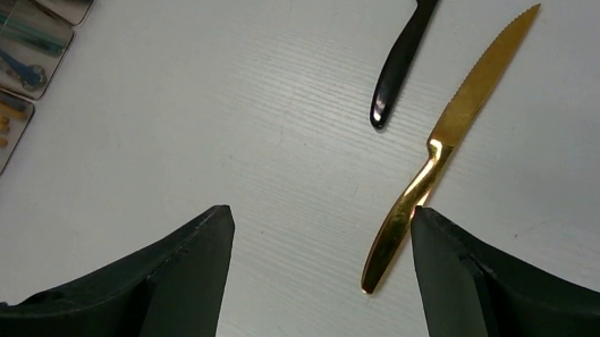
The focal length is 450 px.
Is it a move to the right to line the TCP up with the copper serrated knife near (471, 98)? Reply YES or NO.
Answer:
YES
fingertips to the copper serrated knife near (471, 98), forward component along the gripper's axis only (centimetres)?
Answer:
Around 13.4 centimetres
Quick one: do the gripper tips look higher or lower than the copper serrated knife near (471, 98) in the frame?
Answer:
Lower
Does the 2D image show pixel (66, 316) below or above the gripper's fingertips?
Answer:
Below
